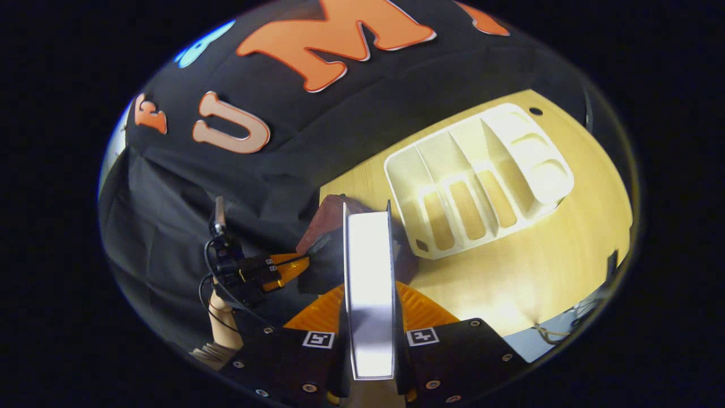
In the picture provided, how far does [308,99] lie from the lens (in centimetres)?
36.8

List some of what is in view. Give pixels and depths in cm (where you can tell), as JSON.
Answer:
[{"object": "cream bookshelf", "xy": [481, 175], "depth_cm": 39.9}, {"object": "table", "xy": [527, 272]}]

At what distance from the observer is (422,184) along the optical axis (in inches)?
18.03

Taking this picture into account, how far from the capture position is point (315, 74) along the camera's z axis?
0.967 feet

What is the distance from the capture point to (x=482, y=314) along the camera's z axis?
28.8 cm

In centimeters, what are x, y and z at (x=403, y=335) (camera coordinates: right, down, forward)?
(2.0, 7.2, 6.8)

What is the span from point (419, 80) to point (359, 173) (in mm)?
457

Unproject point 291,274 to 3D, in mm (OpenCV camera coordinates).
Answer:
(-131, 137, 296)

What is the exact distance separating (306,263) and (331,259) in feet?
0.20

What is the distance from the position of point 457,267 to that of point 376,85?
550 mm

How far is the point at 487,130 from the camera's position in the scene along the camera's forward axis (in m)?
0.28

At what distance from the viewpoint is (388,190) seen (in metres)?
0.59

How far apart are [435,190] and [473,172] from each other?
0.12 m

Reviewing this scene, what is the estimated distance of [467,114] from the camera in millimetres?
460

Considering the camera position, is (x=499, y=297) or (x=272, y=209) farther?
(x=272, y=209)

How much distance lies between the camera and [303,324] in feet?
0.27

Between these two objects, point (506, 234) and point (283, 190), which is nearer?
point (506, 234)

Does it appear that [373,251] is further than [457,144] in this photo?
No
